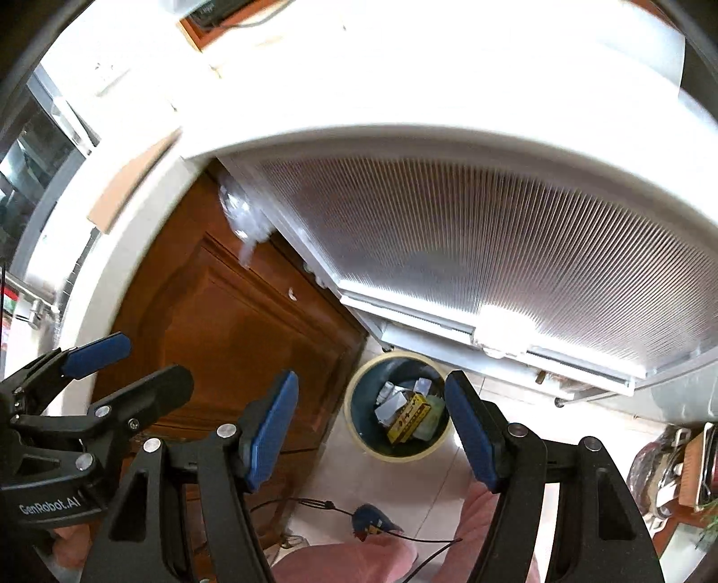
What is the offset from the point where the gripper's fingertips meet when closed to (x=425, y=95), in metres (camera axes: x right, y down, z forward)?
(0.033, -0.166, 0.000)

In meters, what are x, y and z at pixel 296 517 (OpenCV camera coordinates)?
(-0.243, 0.692, 0.697)

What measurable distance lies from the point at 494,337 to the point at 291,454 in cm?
55.8

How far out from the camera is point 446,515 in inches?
23.87

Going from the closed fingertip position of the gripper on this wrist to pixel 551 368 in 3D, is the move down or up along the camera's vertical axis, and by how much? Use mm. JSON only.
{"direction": "down", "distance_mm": 60}

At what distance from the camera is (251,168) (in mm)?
228

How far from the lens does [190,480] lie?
55 millimetres

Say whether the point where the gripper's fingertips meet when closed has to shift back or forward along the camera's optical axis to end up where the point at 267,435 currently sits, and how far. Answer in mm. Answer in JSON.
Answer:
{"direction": "back", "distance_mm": 54}

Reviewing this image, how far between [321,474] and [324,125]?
2.880 ft

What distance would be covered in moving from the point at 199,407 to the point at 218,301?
0.17m

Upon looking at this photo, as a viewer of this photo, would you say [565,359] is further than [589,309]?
Yes

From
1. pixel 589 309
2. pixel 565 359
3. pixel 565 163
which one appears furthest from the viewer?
pixel 565 359

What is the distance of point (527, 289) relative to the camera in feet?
0.86

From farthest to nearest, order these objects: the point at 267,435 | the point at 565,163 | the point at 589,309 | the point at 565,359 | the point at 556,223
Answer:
the point at 565,359 → the point at 589,309 → the point at 556,223 → the point at 565,163 → the point at 267,435

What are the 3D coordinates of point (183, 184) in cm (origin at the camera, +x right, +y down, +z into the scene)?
(-19.5, -13.0, 21.9)

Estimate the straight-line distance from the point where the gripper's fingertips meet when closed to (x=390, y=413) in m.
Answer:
0.60

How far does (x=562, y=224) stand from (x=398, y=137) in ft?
0.43

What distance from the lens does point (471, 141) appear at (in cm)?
11.6

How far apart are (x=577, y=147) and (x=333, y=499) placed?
931 millimetres

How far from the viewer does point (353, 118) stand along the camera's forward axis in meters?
0.14

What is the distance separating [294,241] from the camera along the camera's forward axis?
351 mm

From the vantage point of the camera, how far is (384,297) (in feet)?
1.43

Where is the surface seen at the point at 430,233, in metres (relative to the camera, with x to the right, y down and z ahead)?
(0.056, -0.069, 0.246)

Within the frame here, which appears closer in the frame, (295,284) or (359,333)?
(295,284)

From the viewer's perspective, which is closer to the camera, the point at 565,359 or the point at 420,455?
the point at 565,359

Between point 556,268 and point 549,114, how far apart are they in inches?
5.83

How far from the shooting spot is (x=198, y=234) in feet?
0.89
